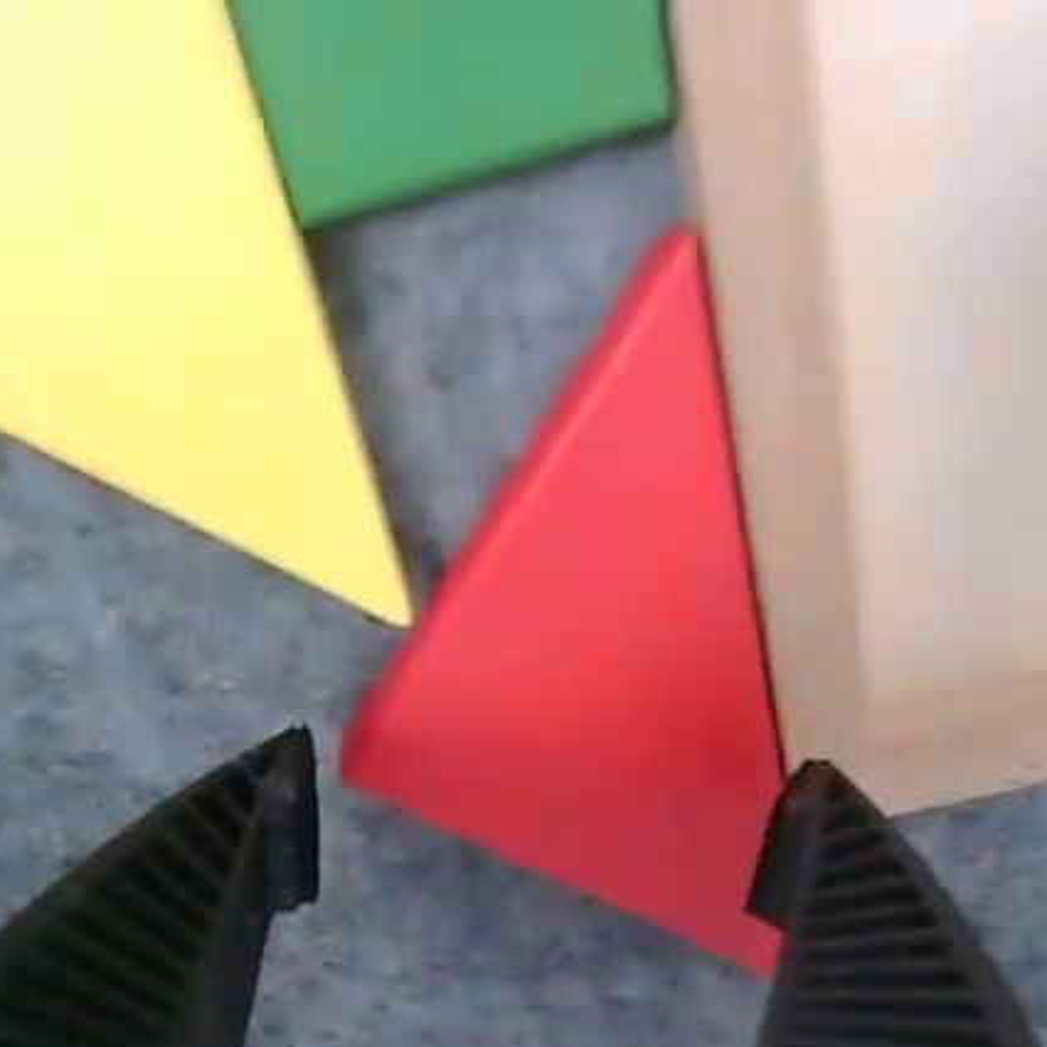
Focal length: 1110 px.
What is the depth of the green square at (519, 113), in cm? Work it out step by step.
True size ≈ 3.6 cm
Opposite edges: (264, 113), (668, 113)
Apparent size = 668 - 264 = 404 px
Distance = focal length · true size / apparent size = 1110 · 3.6 / 404 = 9.9 cm
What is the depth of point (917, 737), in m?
0.131
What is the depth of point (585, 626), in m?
0.120
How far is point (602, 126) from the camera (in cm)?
9.9
